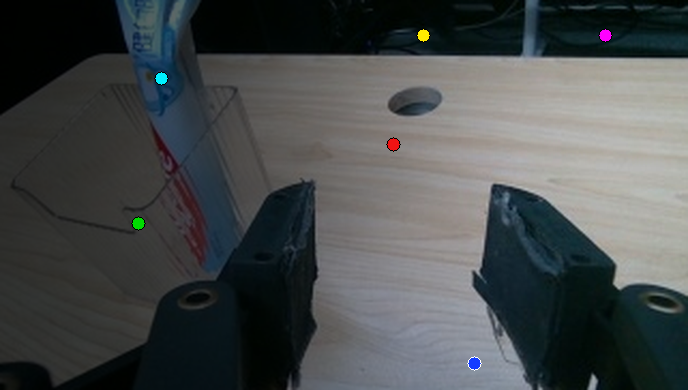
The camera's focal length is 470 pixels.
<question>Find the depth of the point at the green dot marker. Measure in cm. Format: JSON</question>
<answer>{"result_cm": 22.7}</answer>
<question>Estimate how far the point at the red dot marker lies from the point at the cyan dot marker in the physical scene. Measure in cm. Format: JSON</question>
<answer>{"result_cm": 20.4}</answer>
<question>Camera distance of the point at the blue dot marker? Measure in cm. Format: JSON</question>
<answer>{"result_cm": 23.4}</answer>
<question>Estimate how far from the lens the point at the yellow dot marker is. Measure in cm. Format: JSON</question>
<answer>{"result_cm": 191.2}</answer>
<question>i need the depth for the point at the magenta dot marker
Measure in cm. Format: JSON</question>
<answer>{"result_cm": 164.5}</answer>
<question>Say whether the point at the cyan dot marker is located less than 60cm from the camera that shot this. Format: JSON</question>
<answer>{"result": true}</answer>
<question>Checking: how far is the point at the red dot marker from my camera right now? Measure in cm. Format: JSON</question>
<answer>{"result_cm": 38.7}</answer>
